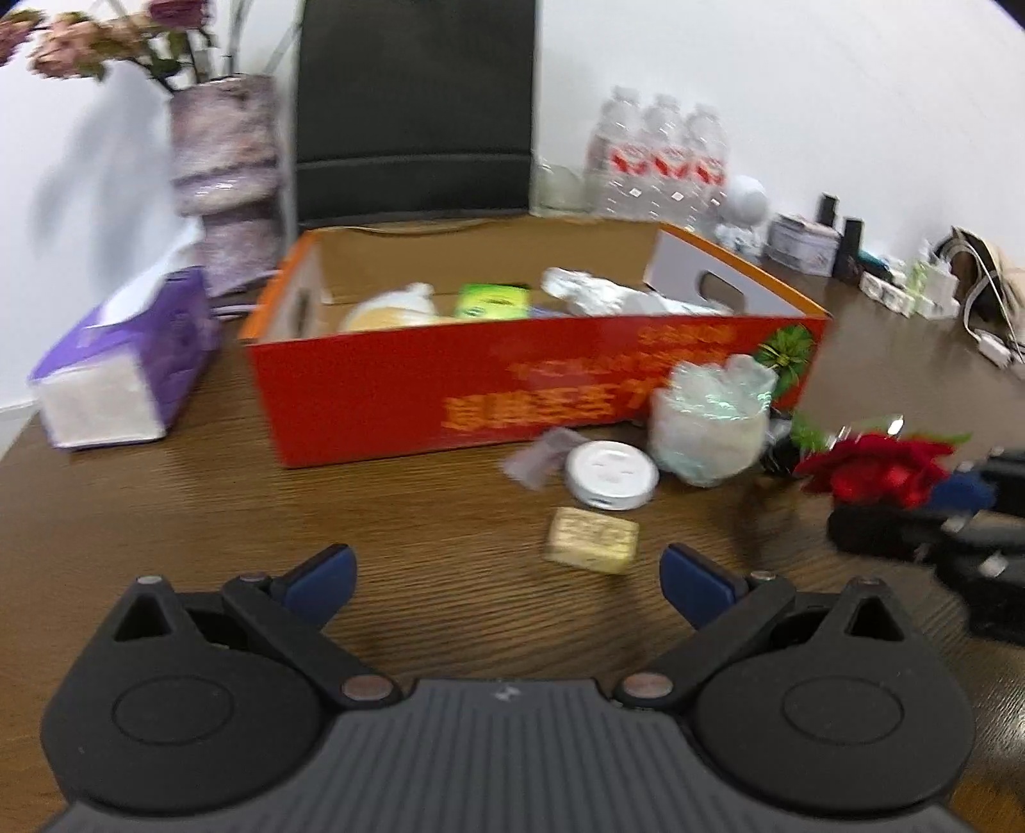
Placing a thin print of this photo face down on a lightbox and looking down through the paper, which side would the purple tissue pack appear on: left or right?

Right

Would the purple tissue pack need a longer hook than the green packet at (493, 300) to pull it in to the camera?

No

Looking at the front of a transparency of this image, is the small gold block at (592, 540) on the left or right of the purple tissue pack?

Right

